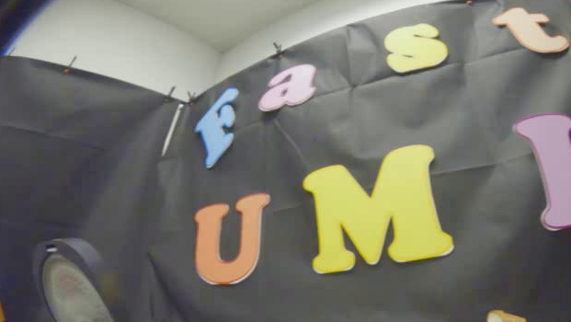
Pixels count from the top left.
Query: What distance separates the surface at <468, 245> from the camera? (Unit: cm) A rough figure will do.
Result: 53
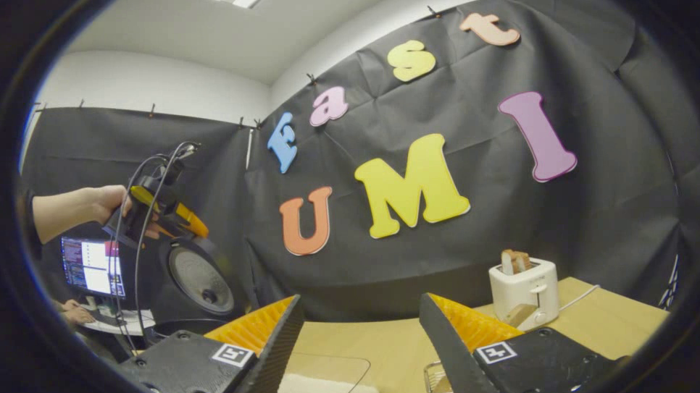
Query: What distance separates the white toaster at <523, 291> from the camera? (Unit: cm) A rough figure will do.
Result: 34
